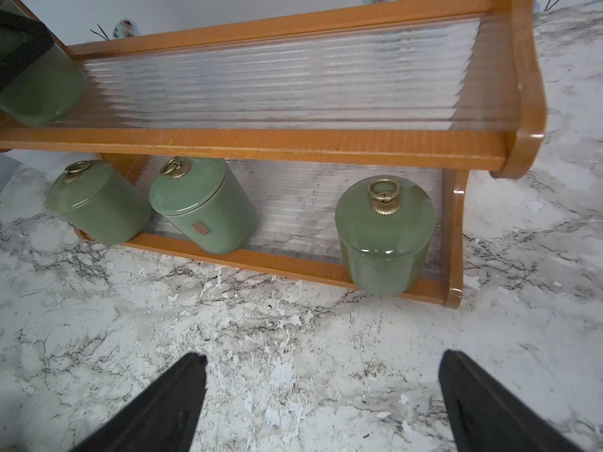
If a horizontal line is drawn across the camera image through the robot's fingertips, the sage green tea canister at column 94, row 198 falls above it.
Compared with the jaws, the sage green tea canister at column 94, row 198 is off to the left.
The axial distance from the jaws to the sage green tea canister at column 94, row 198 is 19 centimeters.
